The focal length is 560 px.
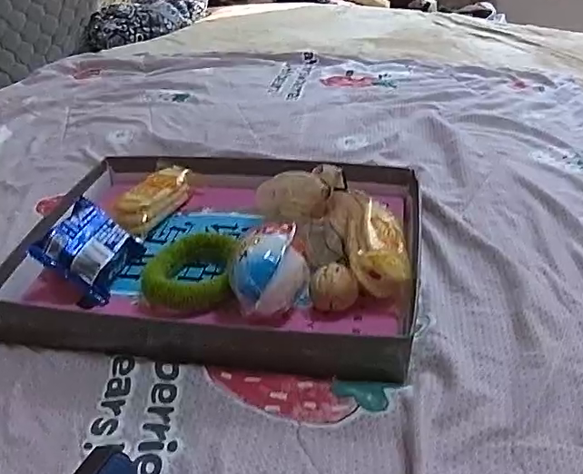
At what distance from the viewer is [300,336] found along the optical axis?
1.019 feet

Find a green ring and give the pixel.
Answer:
(192, 272)

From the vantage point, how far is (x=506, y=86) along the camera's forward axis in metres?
0.818

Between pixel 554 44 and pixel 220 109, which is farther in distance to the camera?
pixel 554 44

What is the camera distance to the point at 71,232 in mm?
390

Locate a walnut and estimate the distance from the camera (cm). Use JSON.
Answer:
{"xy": [333, 288], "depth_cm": 35.4}

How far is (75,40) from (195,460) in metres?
1.219

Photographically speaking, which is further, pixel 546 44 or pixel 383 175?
pixel 546 44

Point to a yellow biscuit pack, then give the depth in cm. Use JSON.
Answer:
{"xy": [159, 195], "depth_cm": 47.3}

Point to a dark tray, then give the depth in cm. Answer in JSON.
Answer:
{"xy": [195, 350], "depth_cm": 33.0}

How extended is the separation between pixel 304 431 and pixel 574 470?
0.143m

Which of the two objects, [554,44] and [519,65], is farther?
[554,44]

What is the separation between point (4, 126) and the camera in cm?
71.0

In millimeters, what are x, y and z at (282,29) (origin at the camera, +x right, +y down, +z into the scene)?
(-32, -500, 1283)

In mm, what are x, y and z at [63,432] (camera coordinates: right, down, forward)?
(-133, 106, 284)

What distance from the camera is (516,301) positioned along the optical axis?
0.362m

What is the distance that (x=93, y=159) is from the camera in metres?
0.597

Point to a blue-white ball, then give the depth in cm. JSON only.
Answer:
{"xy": [270, 274], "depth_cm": 33.5}

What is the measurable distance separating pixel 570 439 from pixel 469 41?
112.5cm

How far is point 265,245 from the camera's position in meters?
0.346

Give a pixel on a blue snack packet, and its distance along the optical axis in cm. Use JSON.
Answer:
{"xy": [86, 241], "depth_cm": 39.3}

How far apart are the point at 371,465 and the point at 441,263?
0.644 feet

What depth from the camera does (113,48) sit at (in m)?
1.213
